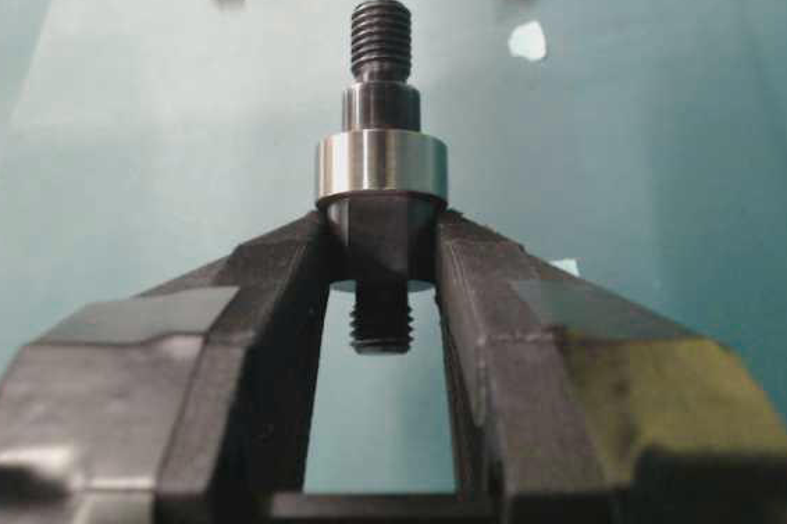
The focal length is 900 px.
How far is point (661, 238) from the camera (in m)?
0.242
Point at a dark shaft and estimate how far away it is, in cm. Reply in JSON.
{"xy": [380, 86], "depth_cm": 15.9}
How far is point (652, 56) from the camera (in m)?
0.273
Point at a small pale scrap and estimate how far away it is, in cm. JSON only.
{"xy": [527, 41], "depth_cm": 28.4}
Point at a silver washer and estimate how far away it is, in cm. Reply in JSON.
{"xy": [380, 164], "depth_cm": 15.4}
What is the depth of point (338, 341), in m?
0.238
